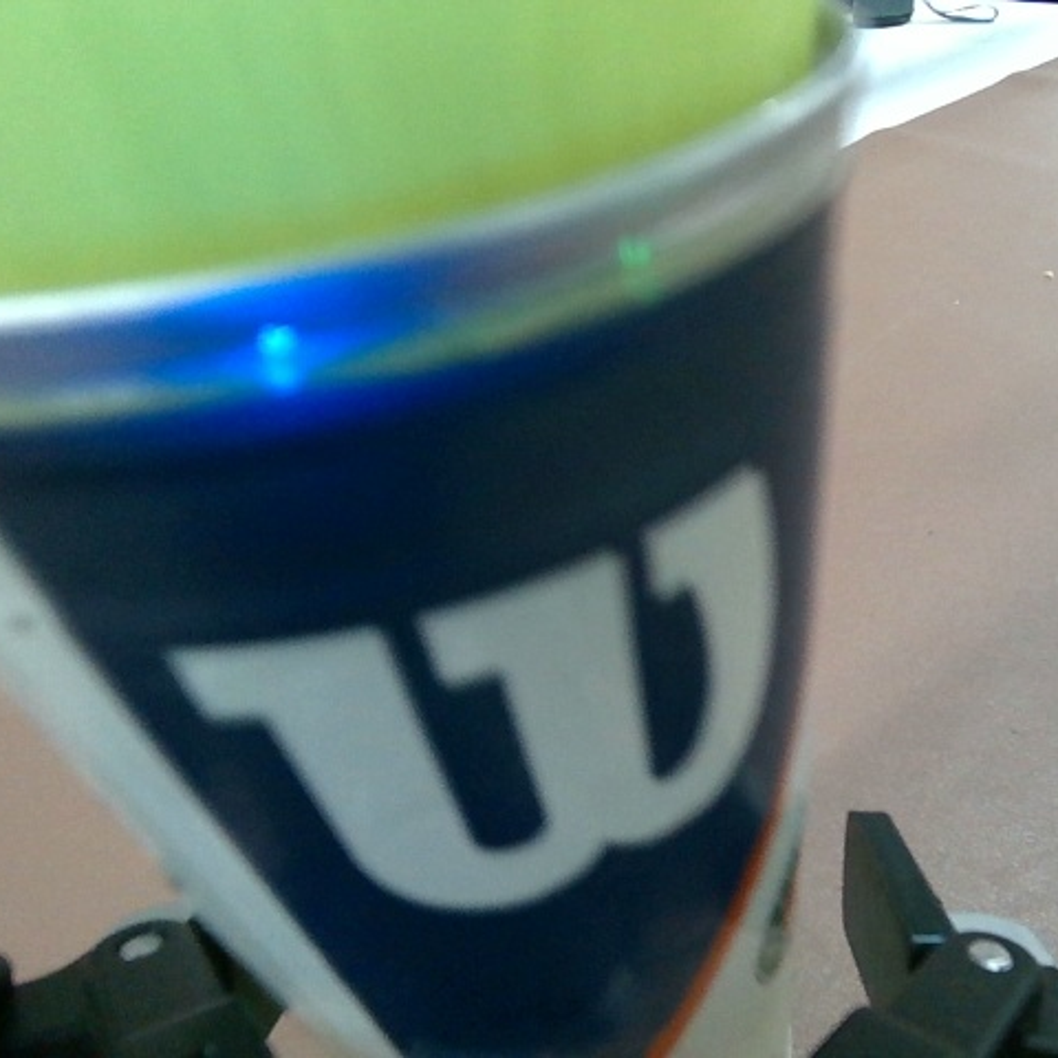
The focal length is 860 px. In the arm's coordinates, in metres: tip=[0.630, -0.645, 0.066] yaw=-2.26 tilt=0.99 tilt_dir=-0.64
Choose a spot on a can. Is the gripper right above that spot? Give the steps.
Can: at (384, 560)
Spot straight below the gripper: (594, 861)
Error right in the image: about -0.020 m
Error up in the image: about 0.004 m
Image right, in the arm's axes = (cos(yaw), sin(yaw)) = (cos(-2.26), sin(-2.26)) = (-0.636, -0.772)
Image up, in the arm's axes = (-sin(yaw), cos(yaw)) = (0.772, -0.636)
Move = error right * image right + error up * image up = -0.020 * (-0.636, -0.772) + 0.004 * (0.772, -0.636) = (0.016, 0.013) m
New position = tip + move = (0.630, -0.645) + (0.016, 0.013) = (0.646, -0.632) m
Distance to move = sqrt(0.016^2 + 0.013^2) = 0.021 m
Lined up (within 0.02 m)? 0.021 >= 0.02, so no
